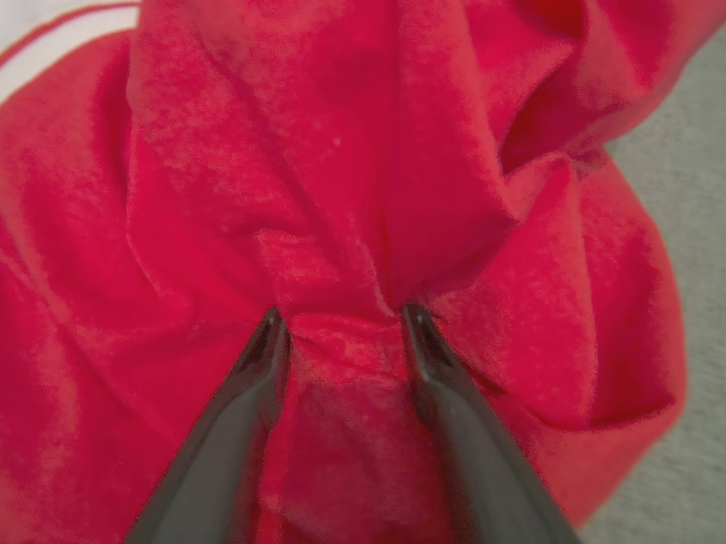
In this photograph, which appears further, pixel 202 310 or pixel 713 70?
pixel 713 70

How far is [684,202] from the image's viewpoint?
132mm

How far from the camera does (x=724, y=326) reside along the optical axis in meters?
0.114

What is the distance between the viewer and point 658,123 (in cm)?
14.8

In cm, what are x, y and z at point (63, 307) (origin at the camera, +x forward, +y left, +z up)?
(9.7, 8.1, -1.0)

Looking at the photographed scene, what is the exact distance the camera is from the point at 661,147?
0.467 ft

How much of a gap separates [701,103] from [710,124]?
12 millimetres

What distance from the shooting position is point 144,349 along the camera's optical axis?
0.327 feet

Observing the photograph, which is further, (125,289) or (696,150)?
(696,150)

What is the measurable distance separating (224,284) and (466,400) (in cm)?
7.0

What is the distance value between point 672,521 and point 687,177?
0.115m

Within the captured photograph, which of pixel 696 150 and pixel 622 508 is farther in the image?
pixel 696 150

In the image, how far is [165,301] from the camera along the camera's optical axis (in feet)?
0.342

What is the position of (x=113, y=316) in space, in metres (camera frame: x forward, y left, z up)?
(0.101, 0.069, -0.013)

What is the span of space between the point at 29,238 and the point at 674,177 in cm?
21.0

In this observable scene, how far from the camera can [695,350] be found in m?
0.111

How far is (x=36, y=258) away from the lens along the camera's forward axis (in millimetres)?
96
